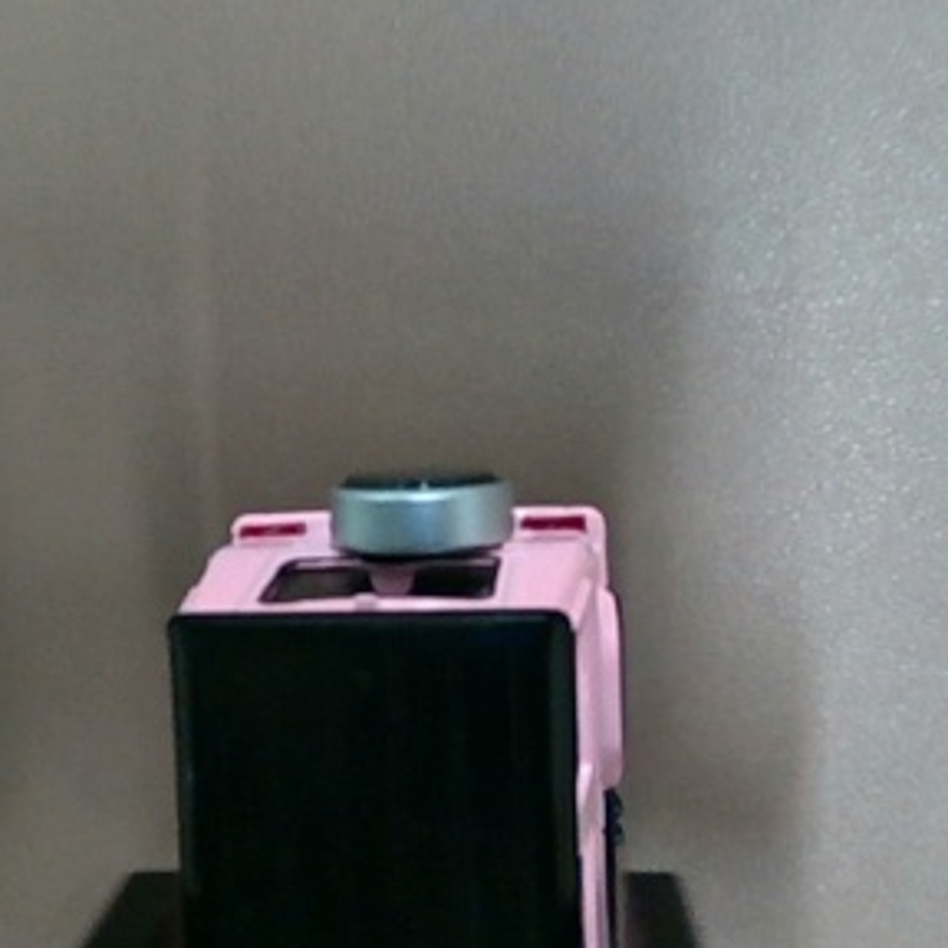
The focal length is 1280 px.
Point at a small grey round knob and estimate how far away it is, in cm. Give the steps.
Location: (386, 511)
Opposite edges: (334, 515), (511, 515)
Apparent span = 511 - 334 = 177 px
True span ≈ 2.0 cm
Depth = focal length * true span / apparent span = 1280 * 2.0 / 177 = 14.5 cm
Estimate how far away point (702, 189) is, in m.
0.161
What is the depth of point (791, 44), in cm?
15.8
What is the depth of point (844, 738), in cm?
16.5
